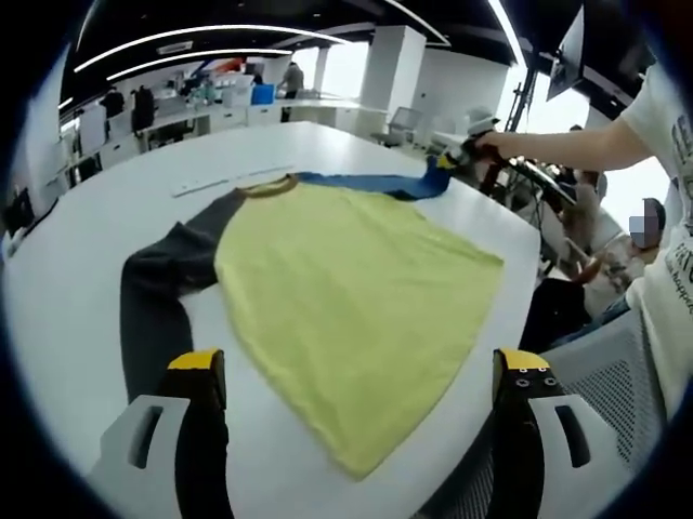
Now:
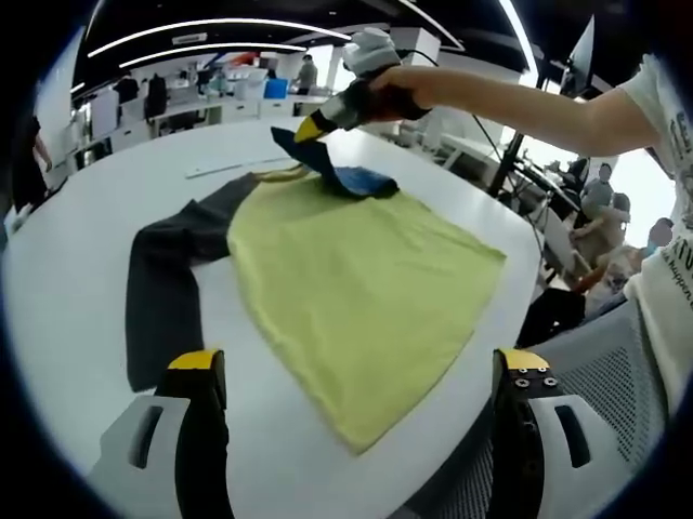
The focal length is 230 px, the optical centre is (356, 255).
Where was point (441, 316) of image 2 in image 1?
[438, 333]
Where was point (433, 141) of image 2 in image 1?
[424, 138]
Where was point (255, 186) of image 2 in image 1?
[241, 203]
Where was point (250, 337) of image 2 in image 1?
[244, 369]
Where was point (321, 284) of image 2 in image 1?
[312, 309]
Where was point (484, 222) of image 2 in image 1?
[480, 226]
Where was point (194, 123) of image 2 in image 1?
[183, 134]
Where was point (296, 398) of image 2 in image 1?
[294, 428]
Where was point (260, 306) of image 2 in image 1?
[252, 336]
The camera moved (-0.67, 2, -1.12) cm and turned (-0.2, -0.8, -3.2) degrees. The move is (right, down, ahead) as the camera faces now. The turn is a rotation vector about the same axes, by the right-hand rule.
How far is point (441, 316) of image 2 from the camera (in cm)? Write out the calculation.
In image 1: (438, 333)
Lens distortion: too large to triangulate
Estimated depth ≈ 23.1 cm
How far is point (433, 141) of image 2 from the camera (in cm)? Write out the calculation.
In image 1: (424, 138)
Lens distortion: too large to triangulate
Estimated depth ≈ 285.0 cm
